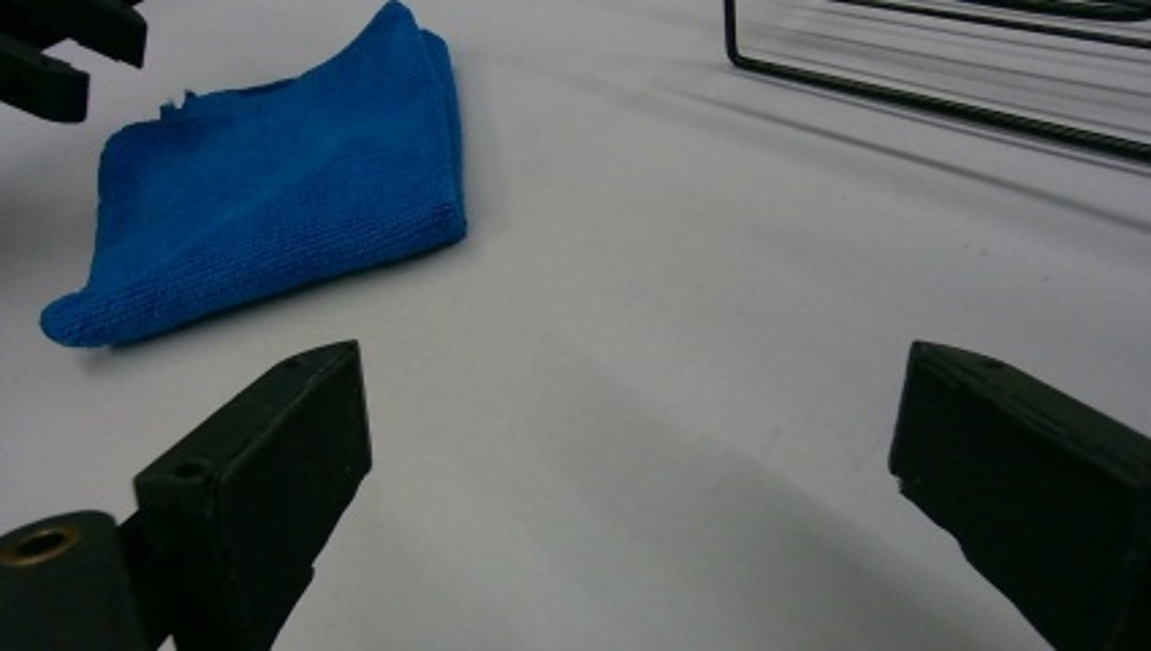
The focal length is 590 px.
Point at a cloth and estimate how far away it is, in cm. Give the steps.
Location: (286, 185)
Edge pixels: (98, 222), (456, 112)
Span in the image = √((456 - 98)² + (222 - 112)²) = 375 px
Physical span ≈ 15.8 cm
Depth = focal length × physical span / span in the image = 590 × 15.8 / 375 = 24.9 cm
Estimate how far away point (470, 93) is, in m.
0.277
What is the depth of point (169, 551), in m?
0.060
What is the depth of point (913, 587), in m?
0.117
